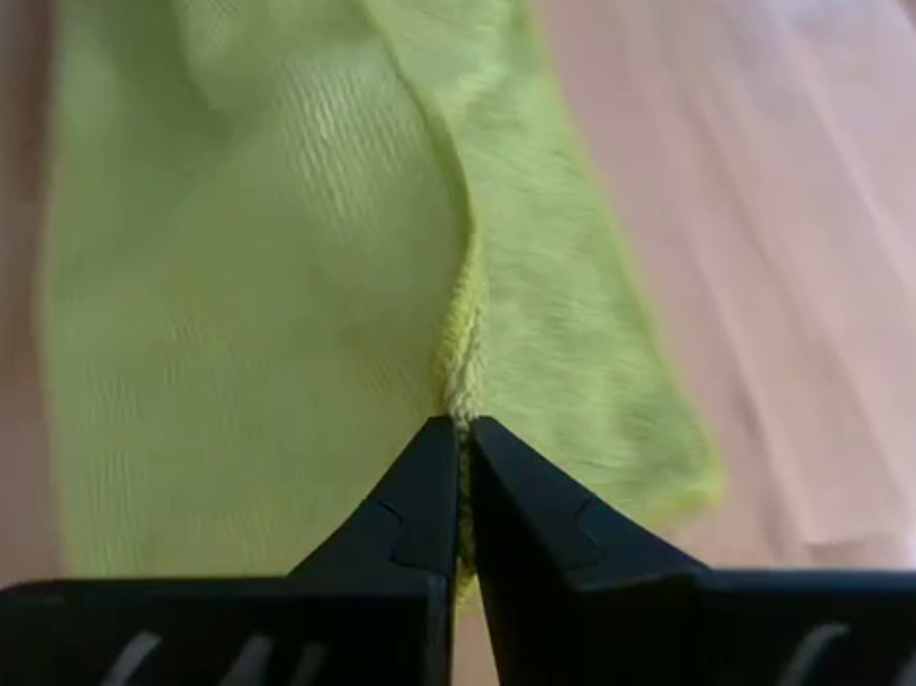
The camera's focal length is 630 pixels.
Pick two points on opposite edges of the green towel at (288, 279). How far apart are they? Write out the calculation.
Real size ≈ 18.2 cm
Edge pixels: (45, 279), (630, 279)
Size in the image = 630 − 45 = 585 px
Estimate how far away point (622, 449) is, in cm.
19.1
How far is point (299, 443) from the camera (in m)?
0.165
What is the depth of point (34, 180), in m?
0.186
